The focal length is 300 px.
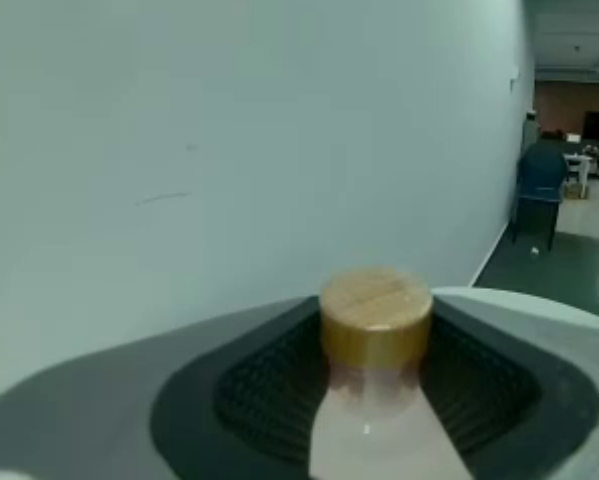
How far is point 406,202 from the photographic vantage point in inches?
27.45

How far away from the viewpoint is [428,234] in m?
0.855

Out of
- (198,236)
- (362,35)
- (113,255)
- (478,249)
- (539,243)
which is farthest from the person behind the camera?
(539,243)

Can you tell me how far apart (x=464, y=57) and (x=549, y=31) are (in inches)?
130.23

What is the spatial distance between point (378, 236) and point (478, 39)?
0.911 meters

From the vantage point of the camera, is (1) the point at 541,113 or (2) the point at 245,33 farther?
(1) the point at 541,113

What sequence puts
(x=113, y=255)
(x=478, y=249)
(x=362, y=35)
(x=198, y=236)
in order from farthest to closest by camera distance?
1. (x=478, y=249)
2. (x=362, y=35)
3. (x=198, y=236)
4. (x=113, y=255)

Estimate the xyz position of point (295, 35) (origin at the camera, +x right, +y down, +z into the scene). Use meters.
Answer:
(-0.015, -0.263, 0.339)

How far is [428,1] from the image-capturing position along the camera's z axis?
53.6cm

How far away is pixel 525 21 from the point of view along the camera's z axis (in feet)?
4.943

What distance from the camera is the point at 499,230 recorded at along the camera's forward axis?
1.884 metres

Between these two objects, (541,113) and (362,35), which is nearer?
(362,35)

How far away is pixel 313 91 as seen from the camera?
395mm

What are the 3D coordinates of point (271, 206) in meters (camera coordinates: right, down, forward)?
(-0.038, -0.043, 0.407)

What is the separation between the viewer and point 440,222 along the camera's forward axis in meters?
0.917

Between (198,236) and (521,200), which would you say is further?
(521,200)

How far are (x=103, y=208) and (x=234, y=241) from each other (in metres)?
0.154

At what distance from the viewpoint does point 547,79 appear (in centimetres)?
286.8

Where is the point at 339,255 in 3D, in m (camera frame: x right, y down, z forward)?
(0.070, 0.028, 0.550)

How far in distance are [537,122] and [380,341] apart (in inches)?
114.48

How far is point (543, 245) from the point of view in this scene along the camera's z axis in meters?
1.896

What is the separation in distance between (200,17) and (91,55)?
115 millimetres

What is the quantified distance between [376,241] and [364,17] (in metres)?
0.442
